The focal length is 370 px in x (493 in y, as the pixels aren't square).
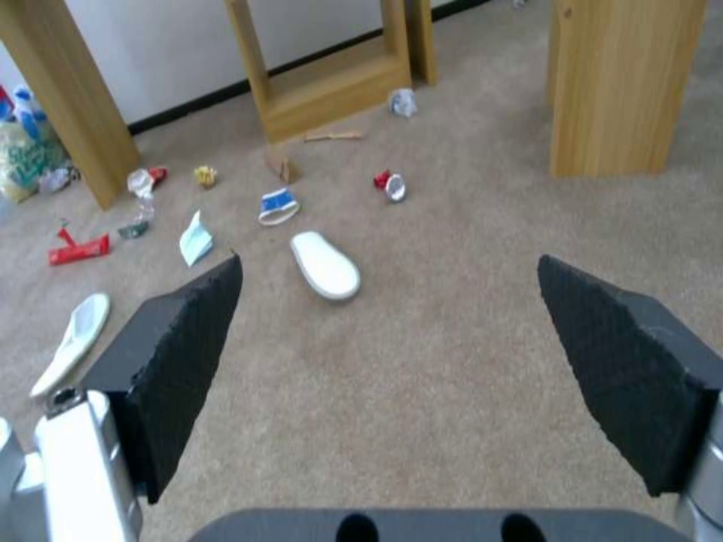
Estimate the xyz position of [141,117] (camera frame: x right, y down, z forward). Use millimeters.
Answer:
(-1160, -604, 1900)

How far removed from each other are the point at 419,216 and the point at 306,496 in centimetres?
56.8

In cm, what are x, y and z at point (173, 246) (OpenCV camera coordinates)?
(-58.9, -5.7, 113.0)

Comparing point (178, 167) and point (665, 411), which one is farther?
point (178, 167)

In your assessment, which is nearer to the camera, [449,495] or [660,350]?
[660,350]

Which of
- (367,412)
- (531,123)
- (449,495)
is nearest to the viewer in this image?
(449,495)

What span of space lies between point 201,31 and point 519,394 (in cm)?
188.6

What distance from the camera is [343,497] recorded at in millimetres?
558

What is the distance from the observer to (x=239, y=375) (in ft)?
2.473

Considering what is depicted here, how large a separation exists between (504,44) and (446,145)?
649 millimetres

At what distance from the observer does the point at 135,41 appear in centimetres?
174.5

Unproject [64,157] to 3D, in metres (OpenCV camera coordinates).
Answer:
(-1.454, -0.414, 1.758)

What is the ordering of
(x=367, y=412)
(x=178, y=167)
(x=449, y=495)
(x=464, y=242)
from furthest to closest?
1. (x=178, y=167)
2. (x=464, y=242)
3. (x=367, y=412)
4. (x=449, y=495)

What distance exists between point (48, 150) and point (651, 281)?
2315 millimetres

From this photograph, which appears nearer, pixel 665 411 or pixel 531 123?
pixel 665 411

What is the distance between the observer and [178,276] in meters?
1.020

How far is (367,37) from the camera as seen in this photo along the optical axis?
1901 mm

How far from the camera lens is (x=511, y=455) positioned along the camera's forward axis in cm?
54.0

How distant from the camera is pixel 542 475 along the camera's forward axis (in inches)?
20.24

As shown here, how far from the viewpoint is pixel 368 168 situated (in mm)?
1128

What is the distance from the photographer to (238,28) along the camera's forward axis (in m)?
1.229

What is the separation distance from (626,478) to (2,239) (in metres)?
2.092

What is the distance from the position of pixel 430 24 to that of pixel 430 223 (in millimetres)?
696
